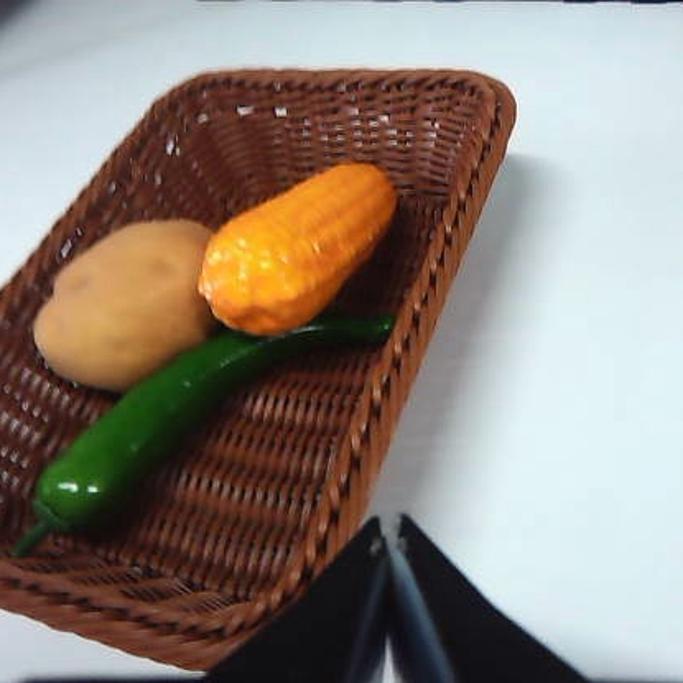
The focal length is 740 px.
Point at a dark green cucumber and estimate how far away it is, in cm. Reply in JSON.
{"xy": [165, 413], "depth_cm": 29.2}
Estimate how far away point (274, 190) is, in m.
0.425
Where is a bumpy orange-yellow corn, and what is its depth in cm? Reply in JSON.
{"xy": [298, 247], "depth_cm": 28.6}
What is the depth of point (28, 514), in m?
0.303
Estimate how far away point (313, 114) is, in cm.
39.6
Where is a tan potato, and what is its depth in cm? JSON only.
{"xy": [125, 300], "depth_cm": 29.8}
